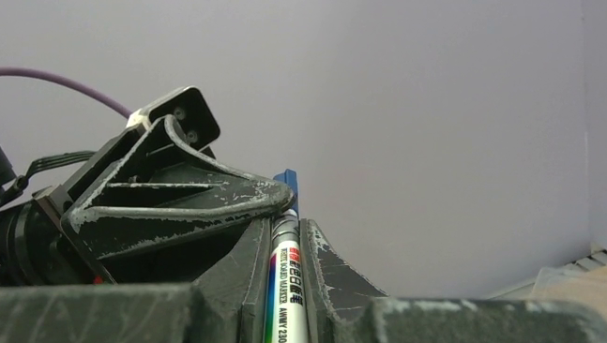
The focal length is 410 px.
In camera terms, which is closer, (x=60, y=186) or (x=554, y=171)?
(x=60, y=186)

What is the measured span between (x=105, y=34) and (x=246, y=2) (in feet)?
0.603

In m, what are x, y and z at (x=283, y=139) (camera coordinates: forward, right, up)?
(0.583, -0.028, 0.047)

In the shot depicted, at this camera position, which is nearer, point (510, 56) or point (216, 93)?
point (216, 93)

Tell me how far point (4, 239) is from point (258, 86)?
40.0 cm

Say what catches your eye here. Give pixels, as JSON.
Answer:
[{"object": "marker", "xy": [282, 305]}]

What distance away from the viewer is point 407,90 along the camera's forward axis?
1.955ft

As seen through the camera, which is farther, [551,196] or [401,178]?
[551,196]

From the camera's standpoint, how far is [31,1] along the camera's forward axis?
1.568 ft

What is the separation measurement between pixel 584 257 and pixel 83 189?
84.2 centimetres

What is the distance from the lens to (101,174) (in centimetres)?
18.3

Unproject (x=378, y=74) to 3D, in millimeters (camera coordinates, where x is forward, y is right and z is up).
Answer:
(581, 107, 139)

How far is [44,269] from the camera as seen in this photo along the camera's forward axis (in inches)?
7.49

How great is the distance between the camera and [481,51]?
0.599 m

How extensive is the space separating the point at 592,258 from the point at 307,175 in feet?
1.731

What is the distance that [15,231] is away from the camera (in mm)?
192

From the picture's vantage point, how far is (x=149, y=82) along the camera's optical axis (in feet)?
1.729

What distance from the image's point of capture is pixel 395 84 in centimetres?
59.0
